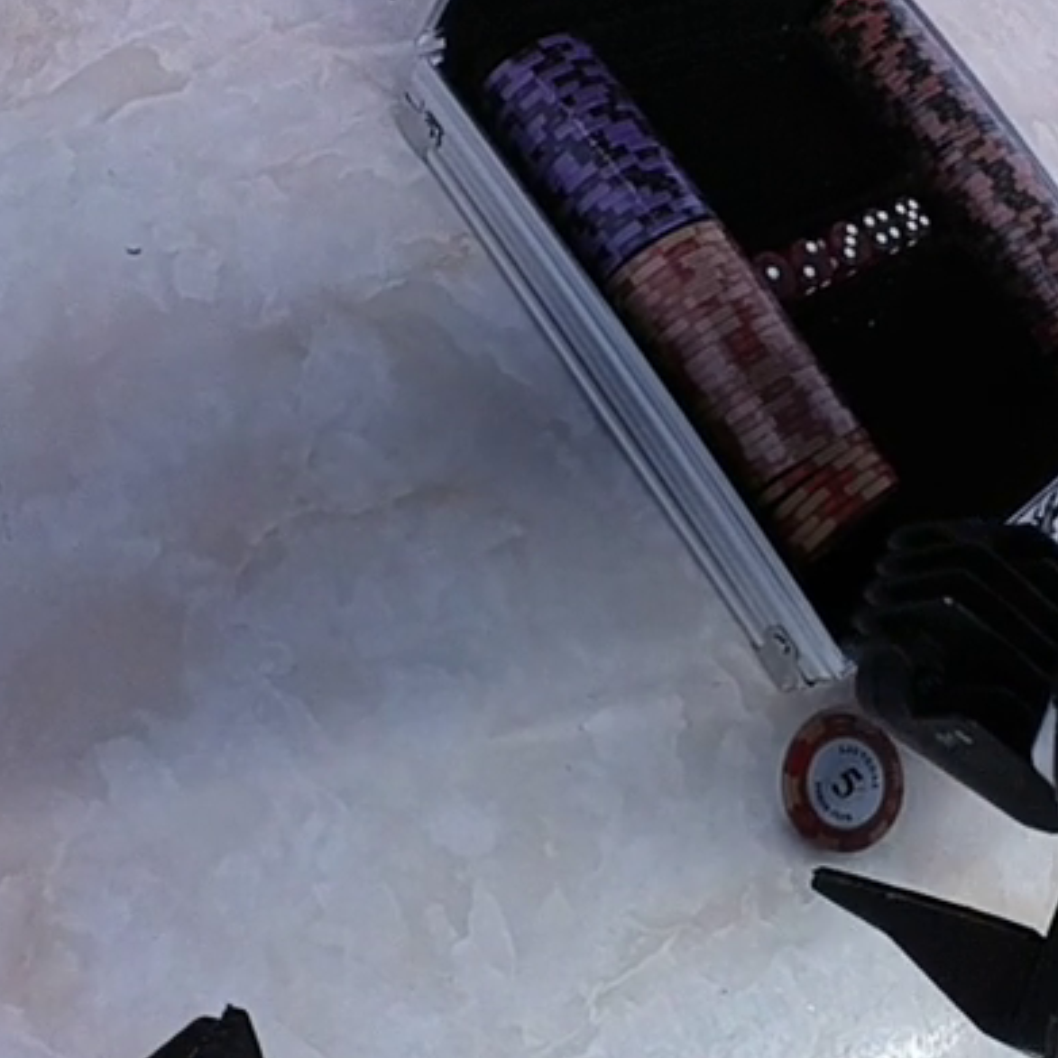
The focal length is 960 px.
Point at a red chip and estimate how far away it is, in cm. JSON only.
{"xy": [842, 777], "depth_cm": 26.2}
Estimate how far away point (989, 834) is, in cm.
28.2
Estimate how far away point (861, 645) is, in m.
0.142
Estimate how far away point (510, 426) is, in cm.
25.2
